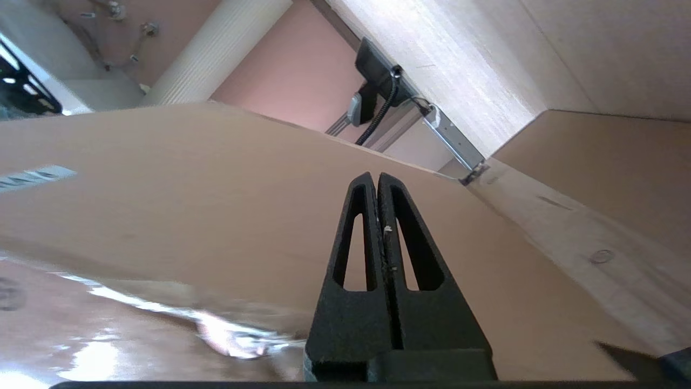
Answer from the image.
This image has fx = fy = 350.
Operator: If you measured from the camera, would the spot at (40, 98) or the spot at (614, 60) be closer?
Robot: spot at (614, 60)
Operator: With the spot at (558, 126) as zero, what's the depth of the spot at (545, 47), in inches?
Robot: -2
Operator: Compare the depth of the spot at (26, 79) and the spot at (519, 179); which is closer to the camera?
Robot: spot at (519, 179)
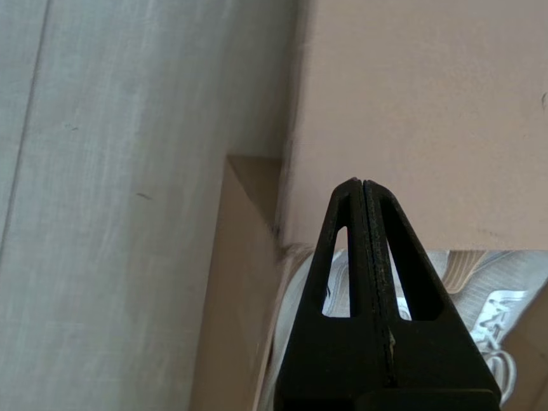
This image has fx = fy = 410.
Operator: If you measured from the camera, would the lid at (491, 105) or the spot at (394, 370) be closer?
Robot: spot at (394, 370)
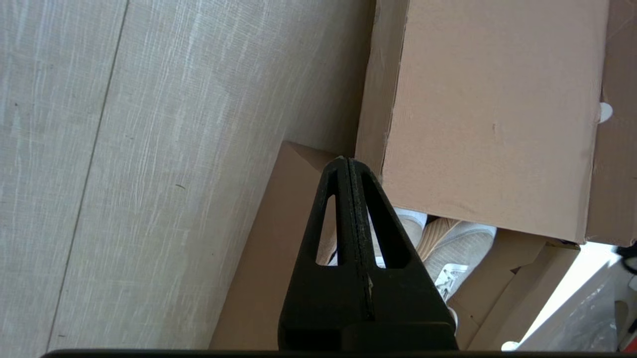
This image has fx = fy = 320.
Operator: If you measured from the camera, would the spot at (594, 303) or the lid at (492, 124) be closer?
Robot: lid at (492, 124)
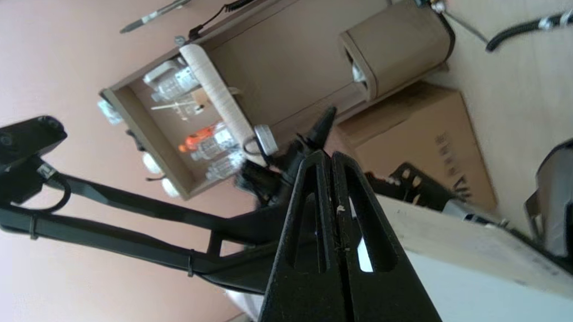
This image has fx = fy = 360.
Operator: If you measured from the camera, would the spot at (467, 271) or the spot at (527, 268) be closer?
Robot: spot at (467, 271)
